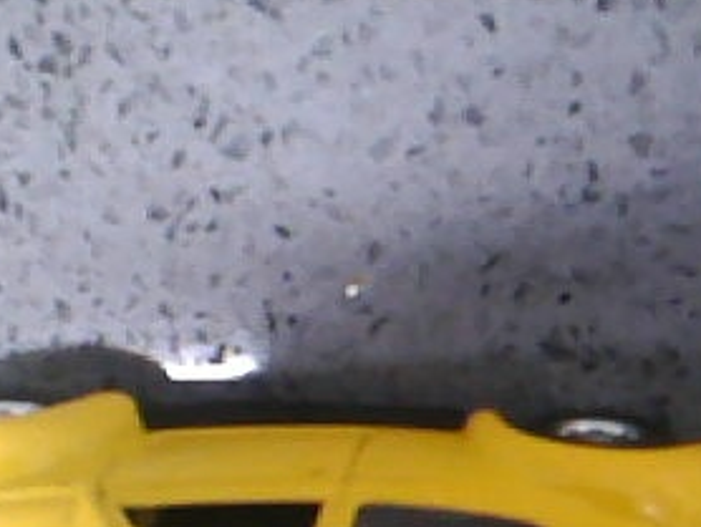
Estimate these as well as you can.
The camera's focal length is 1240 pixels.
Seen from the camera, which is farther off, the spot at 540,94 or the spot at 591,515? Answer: spot at 540,94
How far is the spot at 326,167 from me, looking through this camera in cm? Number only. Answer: 14.6
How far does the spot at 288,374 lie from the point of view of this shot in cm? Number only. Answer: 15.0
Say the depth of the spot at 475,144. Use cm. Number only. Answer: 14.3
